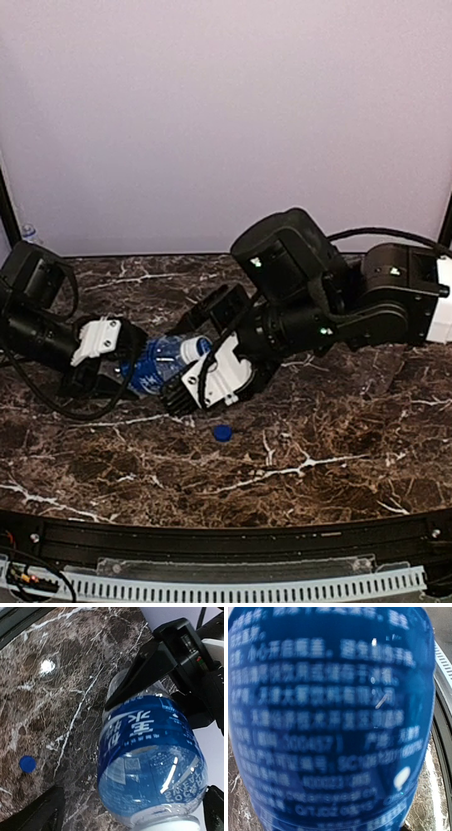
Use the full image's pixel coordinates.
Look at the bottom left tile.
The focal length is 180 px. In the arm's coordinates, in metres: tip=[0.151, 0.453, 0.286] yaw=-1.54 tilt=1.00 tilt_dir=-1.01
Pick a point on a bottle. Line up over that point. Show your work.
Bottle: pixel (152, 754)
Going straight down, the gripper lands at: (12, 737)
Offset right in the picture ≈ -0.007 m, ignoring height (the point only appears right of the landing spot because of the viewpoint)
Offset up in the picture ≈ 0.031 m, ignoring height (the point only appears below the landing spot because of the viewpoint)
Picture right, in the arm's axes = (cos(yaw), sin(yaw)) = (cos(-1.54), sin(-1.54)) = (0.031, -1.000)
Picture up, in the arm's axes = (-sin(yaw), cos(yaw)) = (1.000, 0.031)
Move = offset right * picture right + offset up * picture up = -0.007 * (0.031, -1.000) + 0.031 * (1.000, 0.031) = (0.031, 0.008) m
Target = tip + move = (0.151, 0.453) + (0.031, 0.008) = (0.182, 0.461) m
Distance to move = sqrt(0.031^2 + 0.008^2) = 0.032 m
Lined up before moving (within 0.02 m)? 0.032 >= 0.02, so no
